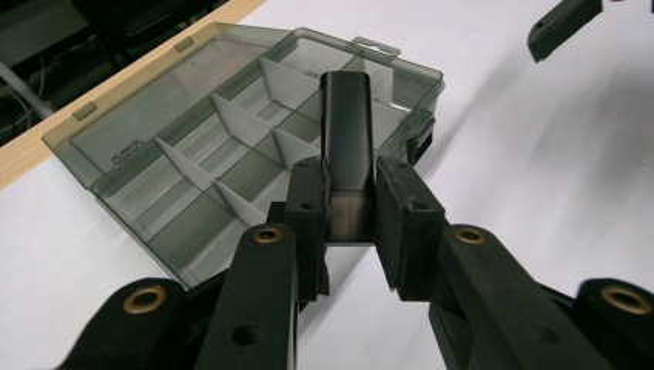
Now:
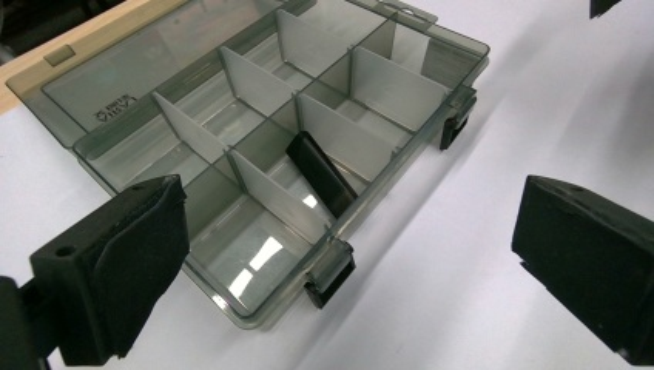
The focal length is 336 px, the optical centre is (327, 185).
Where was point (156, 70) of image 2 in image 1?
[163, 116]
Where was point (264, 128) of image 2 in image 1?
[248, 161]
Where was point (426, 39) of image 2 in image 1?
[391, 70]
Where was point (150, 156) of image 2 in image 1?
[157, 191]
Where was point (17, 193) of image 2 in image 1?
[49, 230]
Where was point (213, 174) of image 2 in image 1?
[207, 201]
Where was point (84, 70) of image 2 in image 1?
[104, 121]
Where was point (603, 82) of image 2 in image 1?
[564, 93]
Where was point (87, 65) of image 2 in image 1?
[106, 117]
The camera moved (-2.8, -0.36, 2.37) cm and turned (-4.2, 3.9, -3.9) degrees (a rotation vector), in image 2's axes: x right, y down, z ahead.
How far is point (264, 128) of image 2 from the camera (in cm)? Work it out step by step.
In image 1: (248, 161)
Lens distortion: small
Without the rotation = (248, 161) rotated by (4.2, -3.9, 3.9) degrees = (225, 129)
Disparity in x = 225 - 264 = -39 px
Pixels from centre = 225 - 327 = -102 px
Depth = (focal length * move right - pixels from centre * move ahead) / disparity = (336 * (-2.8) - (-102) * 2.37) / (-39) = (-940.8 - (-241.74)) / (-39) = -699.06 / (-39) = 17.9 cm
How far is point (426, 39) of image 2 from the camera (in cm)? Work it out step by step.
In image 1: (391, 70)
Lens distortion: small
Without the rotation = (391, 70) rotated by (4.2, -3.9, 3.9) degrees = (378, 47)
Disparity in x = 378 - 426 = -48 px
Pixels from centre = 378 - 327 = 51 px
Depth = (focal length * move right - pixels from centre * move ahead) / disparity = (336 * (-2.8) - 51 * 2.37) / (-48) = (-940.8 - 120.87) / (-48) = -1061.67 / (-48) = 22.1 cm
